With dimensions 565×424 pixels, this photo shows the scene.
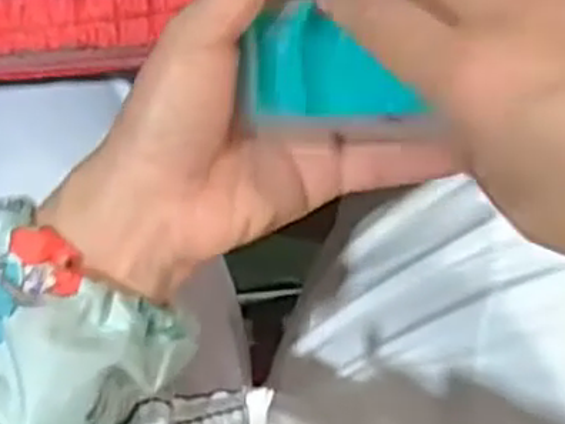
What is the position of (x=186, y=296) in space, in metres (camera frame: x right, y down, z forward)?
(-0.057, 0.048, 0.519)

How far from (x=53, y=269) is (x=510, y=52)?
15.8 cm

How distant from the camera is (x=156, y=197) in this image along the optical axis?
30.8 centimetres

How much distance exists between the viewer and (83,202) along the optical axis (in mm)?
309

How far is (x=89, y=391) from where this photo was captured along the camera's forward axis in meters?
0.294

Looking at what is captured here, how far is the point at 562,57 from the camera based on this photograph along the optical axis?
239mm

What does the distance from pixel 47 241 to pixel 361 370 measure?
24.3 cm

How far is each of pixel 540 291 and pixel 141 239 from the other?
26.4 cm

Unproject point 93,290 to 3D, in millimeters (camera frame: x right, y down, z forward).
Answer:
(-64, 26, 297)

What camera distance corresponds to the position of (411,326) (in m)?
0.505

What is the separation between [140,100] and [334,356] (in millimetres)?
253

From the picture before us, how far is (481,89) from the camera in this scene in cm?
24.8

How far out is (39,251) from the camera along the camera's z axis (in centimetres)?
29.9

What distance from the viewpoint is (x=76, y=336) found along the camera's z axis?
0.288 m

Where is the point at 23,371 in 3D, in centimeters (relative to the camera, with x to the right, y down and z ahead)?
(-8.3, 5.1, 28.4)

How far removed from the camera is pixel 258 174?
33.3 cm

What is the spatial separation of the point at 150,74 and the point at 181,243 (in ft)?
0.198
